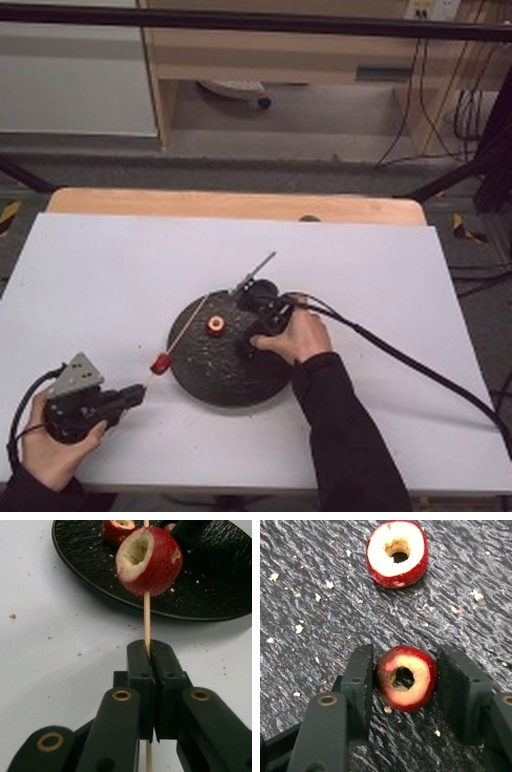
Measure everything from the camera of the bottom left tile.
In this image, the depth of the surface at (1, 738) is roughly 0.11 metres.
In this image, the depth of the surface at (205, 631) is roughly 0.18 metres.
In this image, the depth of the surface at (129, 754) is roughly 0.05 metres.
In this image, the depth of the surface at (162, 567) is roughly 0.09 metres.
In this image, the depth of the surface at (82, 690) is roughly 0.14 metres.
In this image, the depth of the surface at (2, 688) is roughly 0.13 metres.
